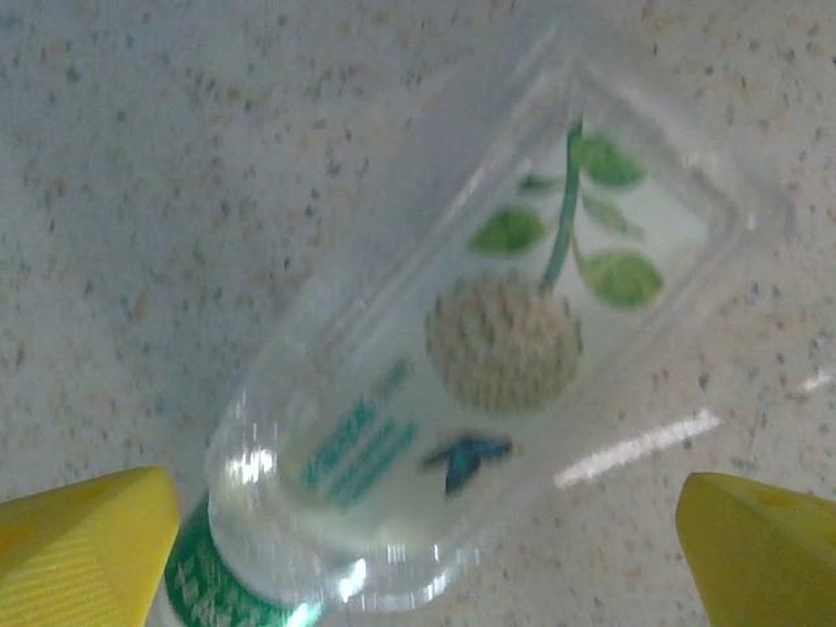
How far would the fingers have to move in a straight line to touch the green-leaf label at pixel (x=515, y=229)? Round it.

About 5 centimeters straight-line.

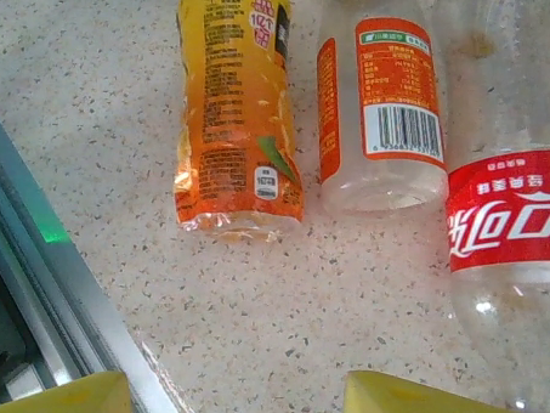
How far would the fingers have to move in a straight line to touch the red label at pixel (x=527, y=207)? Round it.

About 15 centimeters straight-line.

